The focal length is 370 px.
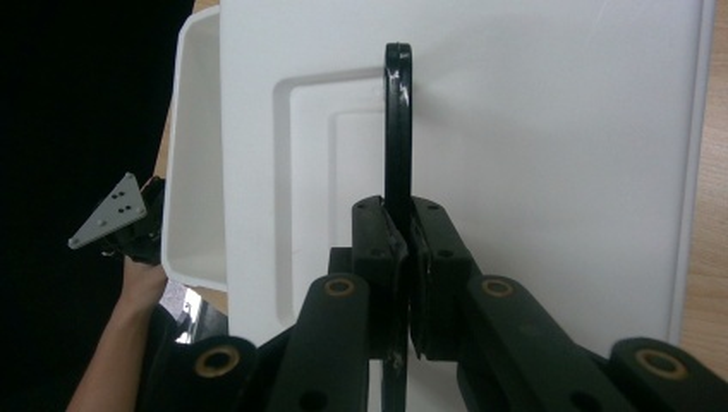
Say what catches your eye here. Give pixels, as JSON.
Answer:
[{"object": "lid", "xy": [531, 129]}]

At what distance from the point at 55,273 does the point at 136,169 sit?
37.2 cm

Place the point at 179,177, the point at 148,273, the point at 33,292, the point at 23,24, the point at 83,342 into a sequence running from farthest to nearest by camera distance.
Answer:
the point at 83,342 > the point at 33,292 > the point at 23,24 > the point at 148,273 > the point at 179,177

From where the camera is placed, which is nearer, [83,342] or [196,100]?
[196,100]

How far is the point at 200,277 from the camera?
320 millimetres

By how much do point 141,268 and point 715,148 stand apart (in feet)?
1.746

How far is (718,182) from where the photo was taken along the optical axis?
0.748 feet

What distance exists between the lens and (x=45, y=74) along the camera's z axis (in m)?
0.904

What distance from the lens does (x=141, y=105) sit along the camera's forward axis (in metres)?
1.131

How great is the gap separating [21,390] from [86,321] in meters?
0.227

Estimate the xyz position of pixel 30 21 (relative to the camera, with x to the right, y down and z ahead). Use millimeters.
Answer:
(-767, -424, 856)

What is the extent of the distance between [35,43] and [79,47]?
90 millimetres

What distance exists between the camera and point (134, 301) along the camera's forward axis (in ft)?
1.493

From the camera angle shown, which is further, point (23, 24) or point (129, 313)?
point (23, 24)

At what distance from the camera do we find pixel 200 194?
1.194 ft

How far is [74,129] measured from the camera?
0.994m

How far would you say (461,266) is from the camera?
0.075m

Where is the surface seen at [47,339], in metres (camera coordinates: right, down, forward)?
(-0.949, 0.401, 1.112)
